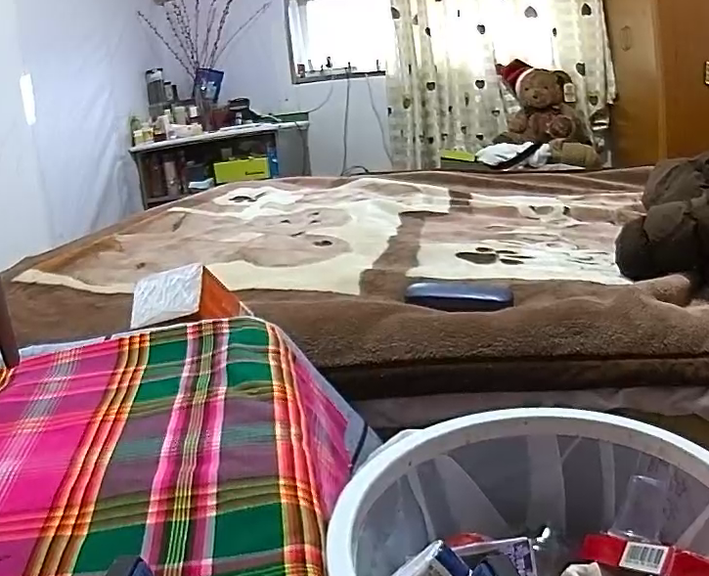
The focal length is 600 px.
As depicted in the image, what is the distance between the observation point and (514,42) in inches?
99.26

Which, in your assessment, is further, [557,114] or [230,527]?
[557,114]

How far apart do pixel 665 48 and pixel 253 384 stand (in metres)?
1.945

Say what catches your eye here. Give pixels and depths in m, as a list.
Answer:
- white bin [554,427]: 0.366 m

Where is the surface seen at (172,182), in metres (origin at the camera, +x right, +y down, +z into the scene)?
(-0.813, -0.506, 2.661)

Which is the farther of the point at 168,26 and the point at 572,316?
the point at 168,26

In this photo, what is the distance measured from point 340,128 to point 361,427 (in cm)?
237.1

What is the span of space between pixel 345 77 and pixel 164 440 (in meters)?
2.637

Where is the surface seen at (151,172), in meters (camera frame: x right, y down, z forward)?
(-0.912, -0.559, 2.644)

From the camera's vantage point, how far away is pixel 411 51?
2603mm

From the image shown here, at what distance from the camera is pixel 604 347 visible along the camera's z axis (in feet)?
2.052

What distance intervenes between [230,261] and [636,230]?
0.684 meters

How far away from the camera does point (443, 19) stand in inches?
100.03

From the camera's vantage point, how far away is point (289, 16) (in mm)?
2712

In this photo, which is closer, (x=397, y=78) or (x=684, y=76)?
(x=684, y=76)

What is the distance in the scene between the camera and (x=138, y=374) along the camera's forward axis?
1.605ft

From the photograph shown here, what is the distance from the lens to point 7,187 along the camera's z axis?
179.9 cm

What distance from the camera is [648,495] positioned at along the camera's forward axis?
33.5cm
